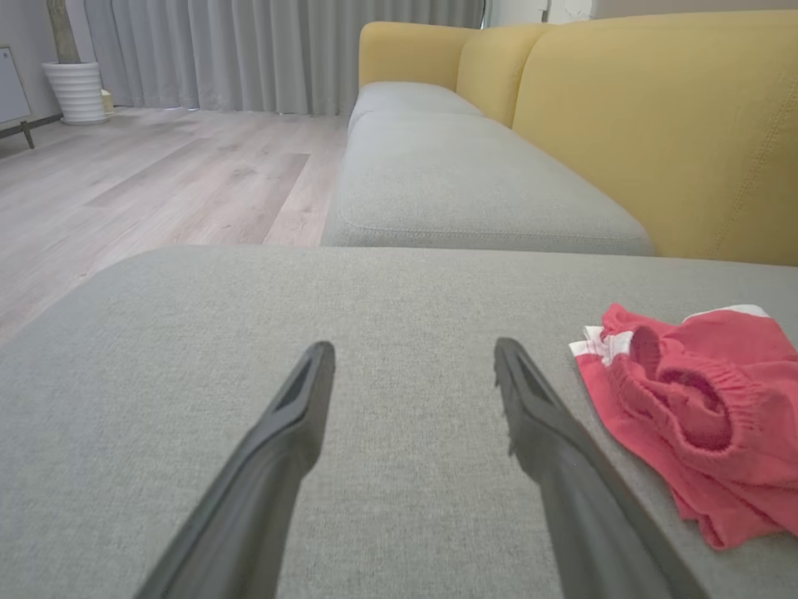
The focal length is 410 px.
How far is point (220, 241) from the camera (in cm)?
130.0
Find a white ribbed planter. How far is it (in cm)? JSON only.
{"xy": [77, 91], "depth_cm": 255.1}
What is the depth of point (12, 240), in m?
1.220
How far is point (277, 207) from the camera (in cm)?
157.7
